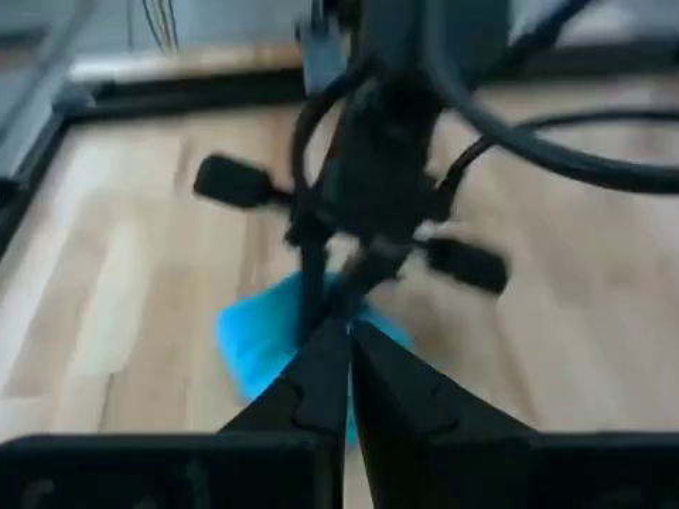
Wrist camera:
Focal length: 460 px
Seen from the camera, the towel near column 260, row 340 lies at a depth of 11.3in.
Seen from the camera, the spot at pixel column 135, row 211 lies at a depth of 16.2in.
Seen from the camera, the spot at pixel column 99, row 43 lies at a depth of 100.3in.
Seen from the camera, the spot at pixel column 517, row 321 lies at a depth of 13.0in.
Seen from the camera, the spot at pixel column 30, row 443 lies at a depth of 1.3in.
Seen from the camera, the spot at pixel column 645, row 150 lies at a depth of 17.7in.
